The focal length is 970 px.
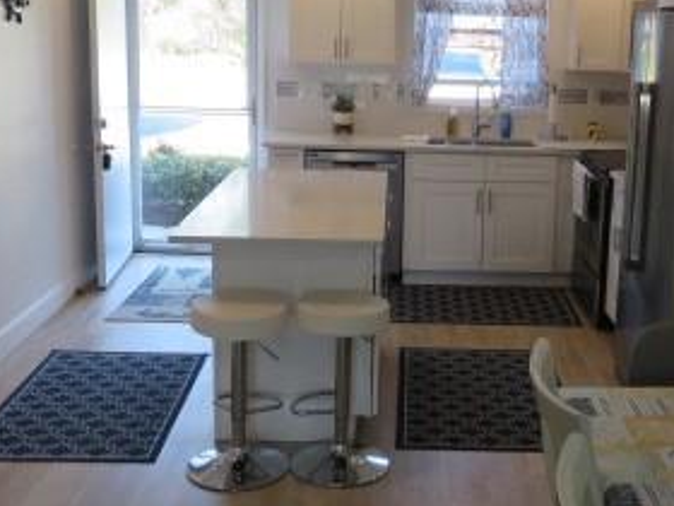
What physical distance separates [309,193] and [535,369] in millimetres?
2426

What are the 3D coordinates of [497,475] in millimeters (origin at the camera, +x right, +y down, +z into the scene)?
(610, 841, 3661)

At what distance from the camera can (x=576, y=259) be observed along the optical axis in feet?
19.6

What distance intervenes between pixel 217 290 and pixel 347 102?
2.91m

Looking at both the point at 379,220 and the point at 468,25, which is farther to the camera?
the point at 468,25

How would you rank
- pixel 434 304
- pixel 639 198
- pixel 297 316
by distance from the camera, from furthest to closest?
pixel 434 304
pixel 639 198
pixel 297 316

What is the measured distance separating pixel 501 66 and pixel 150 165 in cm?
253

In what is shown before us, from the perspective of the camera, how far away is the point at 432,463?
3.77m

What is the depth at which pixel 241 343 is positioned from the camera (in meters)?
3.56

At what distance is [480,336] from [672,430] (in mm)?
3029

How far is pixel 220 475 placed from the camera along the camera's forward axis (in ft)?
12.0

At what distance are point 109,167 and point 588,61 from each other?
119 inches

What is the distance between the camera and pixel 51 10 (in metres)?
5.42

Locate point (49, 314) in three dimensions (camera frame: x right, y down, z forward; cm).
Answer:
(-155, 33, 547)

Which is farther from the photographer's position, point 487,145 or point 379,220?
point 487,145

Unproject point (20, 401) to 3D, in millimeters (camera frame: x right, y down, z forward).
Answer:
(-1353, 633, 4369)

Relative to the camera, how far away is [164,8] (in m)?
6.58

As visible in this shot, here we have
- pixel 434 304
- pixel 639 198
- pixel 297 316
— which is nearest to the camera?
pixel 297 316

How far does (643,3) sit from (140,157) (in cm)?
362

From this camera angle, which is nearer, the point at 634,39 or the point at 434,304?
the point at 634,39

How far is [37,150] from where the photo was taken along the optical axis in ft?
17.3

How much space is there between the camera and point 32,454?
3874 millimetres

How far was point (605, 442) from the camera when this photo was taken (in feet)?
7.08
